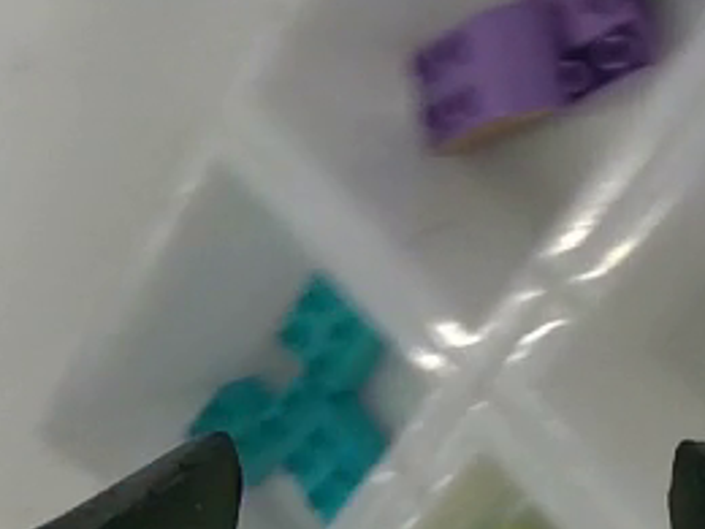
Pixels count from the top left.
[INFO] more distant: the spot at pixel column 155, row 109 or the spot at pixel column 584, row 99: The spot at pixel column 155, row 109.
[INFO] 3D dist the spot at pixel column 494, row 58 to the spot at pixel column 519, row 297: 84mm.
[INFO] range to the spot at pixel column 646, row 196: 238mm.
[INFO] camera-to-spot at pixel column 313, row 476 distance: 378mm.
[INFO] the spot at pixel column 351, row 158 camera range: 318mm.
